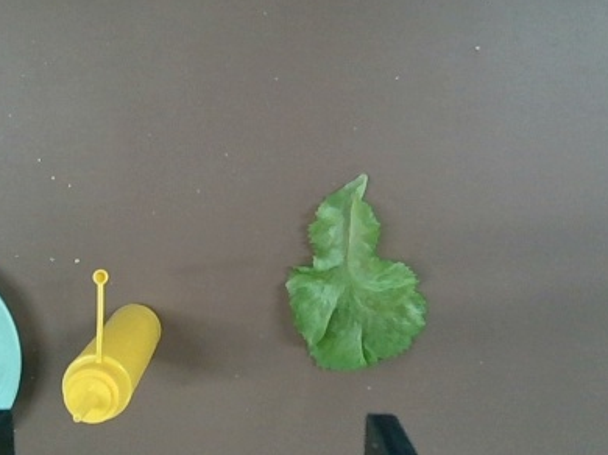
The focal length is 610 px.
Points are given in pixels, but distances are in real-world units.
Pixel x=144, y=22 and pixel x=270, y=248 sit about 0.225 m from each other.
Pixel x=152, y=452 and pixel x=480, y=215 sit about 0.368 m from each other.
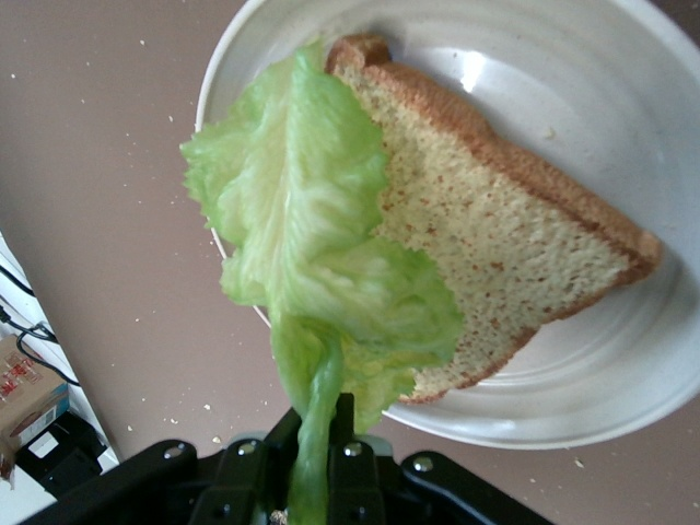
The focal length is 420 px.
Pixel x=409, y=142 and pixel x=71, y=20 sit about 0.195 m from each other.
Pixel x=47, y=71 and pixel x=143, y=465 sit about 0.247 m from each other.
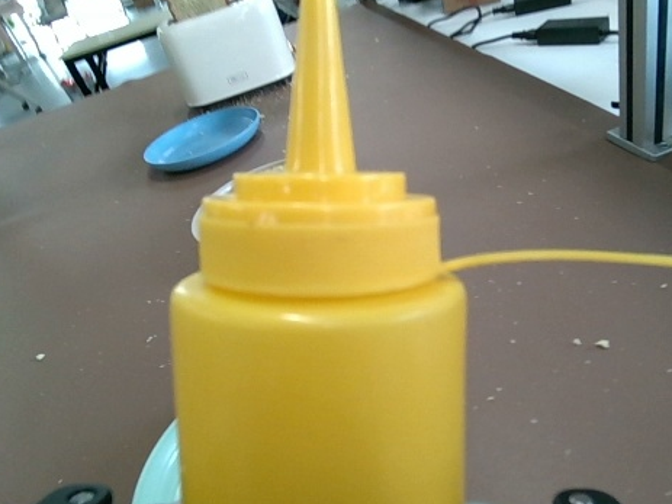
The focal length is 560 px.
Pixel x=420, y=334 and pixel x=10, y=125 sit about 1.704 m from each other.
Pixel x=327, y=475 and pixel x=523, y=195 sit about 0.529 m from each other.
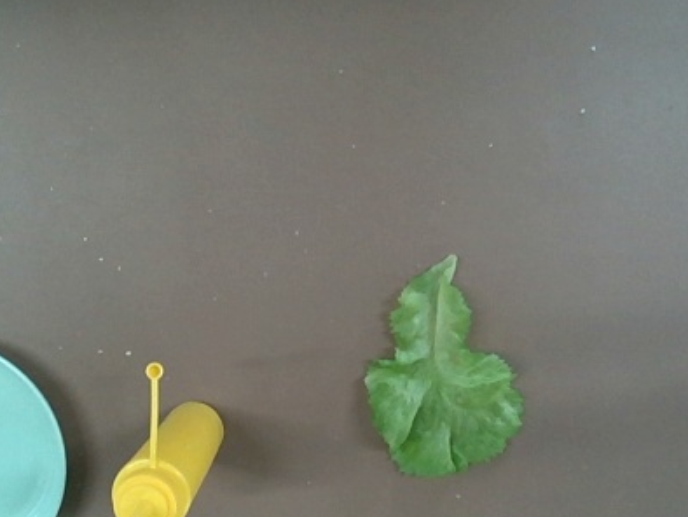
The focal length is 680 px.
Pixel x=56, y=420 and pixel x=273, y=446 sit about 0.177 m from each other.
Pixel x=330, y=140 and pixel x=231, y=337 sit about 0.171 m from each other.
